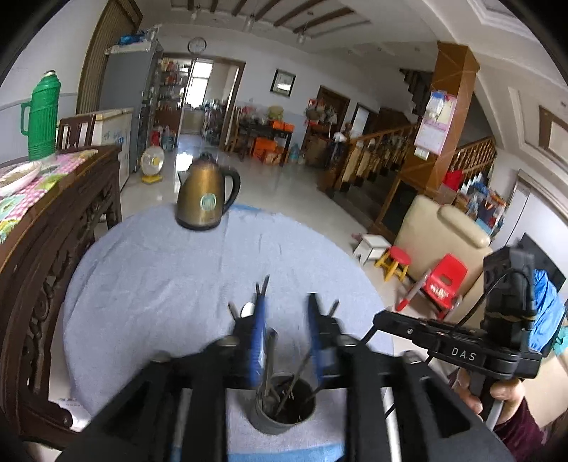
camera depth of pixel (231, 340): 7.6 centimeters
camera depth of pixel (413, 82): 333.1 centimeters
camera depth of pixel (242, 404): 28.7 centimeters
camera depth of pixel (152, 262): 49.8 centimeters
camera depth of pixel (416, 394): 4.5 centimeters
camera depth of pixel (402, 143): 320.7 centimeters
